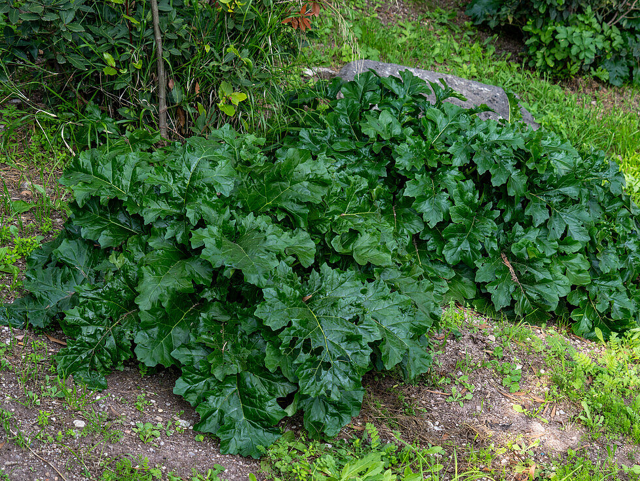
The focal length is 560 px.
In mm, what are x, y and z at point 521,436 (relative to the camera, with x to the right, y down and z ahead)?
(969, 937, 2668)

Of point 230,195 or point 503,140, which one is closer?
point 230,195

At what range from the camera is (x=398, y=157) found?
336 centimetres

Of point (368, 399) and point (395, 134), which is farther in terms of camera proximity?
point (395, 134)

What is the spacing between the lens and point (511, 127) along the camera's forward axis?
3.50m

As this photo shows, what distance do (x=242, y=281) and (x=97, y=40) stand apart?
74.8 inches

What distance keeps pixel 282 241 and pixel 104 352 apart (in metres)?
0.92

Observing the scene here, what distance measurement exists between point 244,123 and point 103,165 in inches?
46.7

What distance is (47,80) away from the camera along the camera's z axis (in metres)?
3.78

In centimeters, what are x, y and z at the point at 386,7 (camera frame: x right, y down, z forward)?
(79, -274, 657)

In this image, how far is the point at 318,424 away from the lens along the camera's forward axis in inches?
96.4

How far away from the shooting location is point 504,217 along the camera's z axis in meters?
3.53

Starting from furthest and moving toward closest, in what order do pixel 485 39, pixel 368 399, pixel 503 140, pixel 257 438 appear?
1. pixel 485 39
2. pixel 503 140
3. pixel 368 399
4. pixel 257 438

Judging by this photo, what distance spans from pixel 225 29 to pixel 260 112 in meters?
0.58

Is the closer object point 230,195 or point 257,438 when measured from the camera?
point 257,438

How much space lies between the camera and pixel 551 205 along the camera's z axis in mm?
3510

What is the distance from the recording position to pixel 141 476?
211 cm

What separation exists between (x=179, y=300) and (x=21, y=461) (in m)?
0.87

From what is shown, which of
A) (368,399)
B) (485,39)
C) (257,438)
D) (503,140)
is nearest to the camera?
(257,438)

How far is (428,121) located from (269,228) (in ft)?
4.91

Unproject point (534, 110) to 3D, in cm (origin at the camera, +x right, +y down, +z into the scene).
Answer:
(208, -125, 536)

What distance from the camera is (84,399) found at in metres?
2.36

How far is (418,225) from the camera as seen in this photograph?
3.33 m
